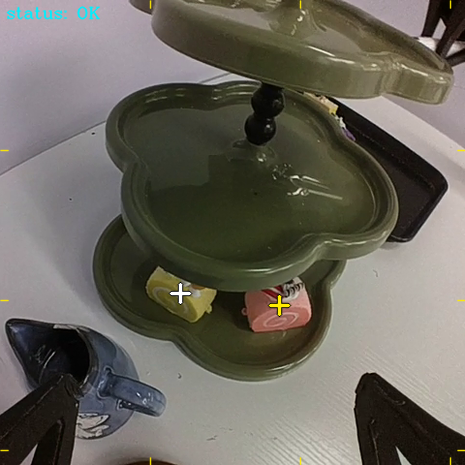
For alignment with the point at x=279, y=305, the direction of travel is right.
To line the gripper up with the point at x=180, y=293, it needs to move 3.1cm to the left.
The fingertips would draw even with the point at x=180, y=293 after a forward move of 16.1cm.
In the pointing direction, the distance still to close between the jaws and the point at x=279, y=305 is 15.5cm.
